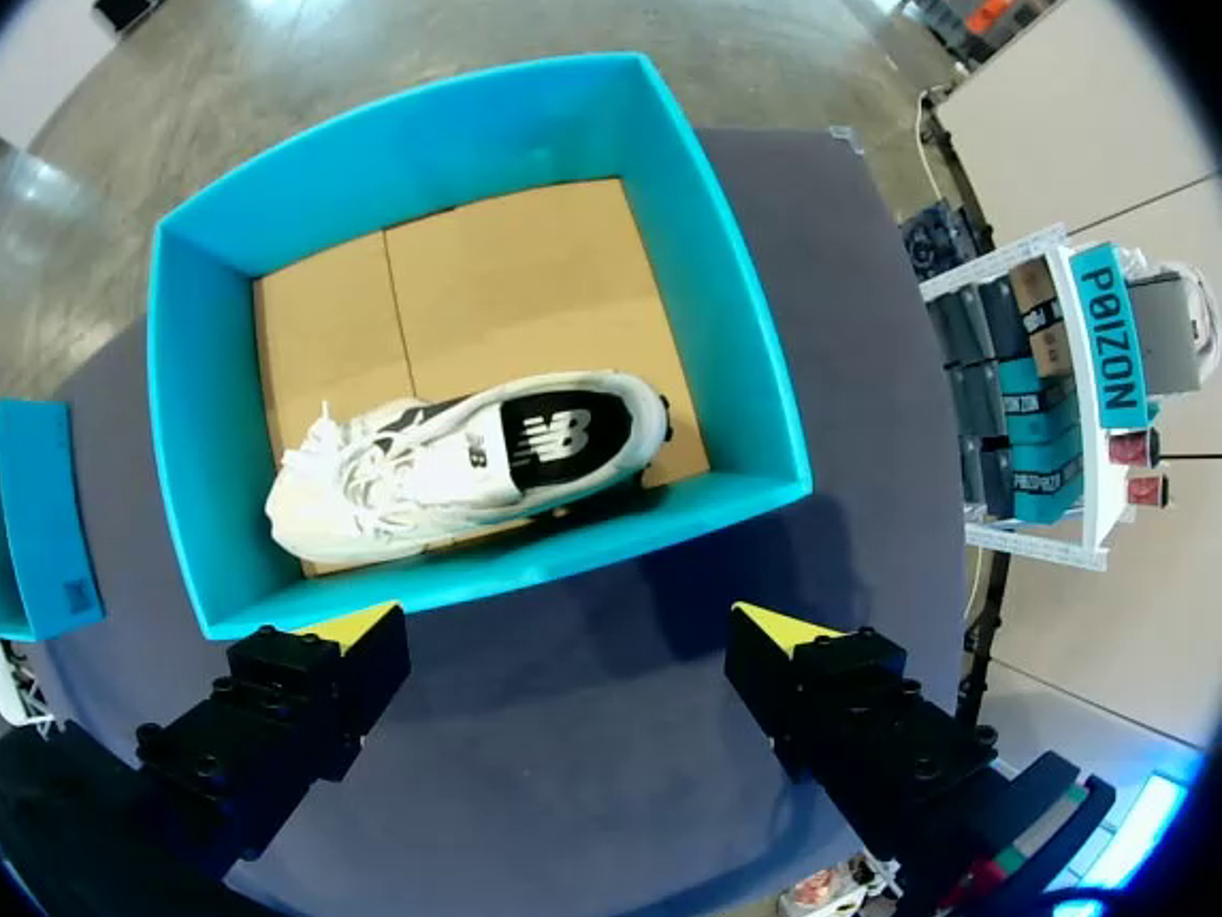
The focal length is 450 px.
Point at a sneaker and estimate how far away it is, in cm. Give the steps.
Location: (414, 476)
Endpoints: (457, 400), (475, 527)
Size in pixels = √((475 - 457)² + (527 - 400)²) = 128 px
True size ≈ 7.0 cm
Distance from the camera = focal length × true size / size in pixels = 450 × 7.0 / 128 = 24.6 cm
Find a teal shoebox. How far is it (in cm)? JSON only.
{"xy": [470, 137], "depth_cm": 25.8}
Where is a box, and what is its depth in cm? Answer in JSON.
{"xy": [493, 291], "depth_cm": 34.0}
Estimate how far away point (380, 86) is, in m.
1.060
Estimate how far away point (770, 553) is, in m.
0.352
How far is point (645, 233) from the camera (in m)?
0.333
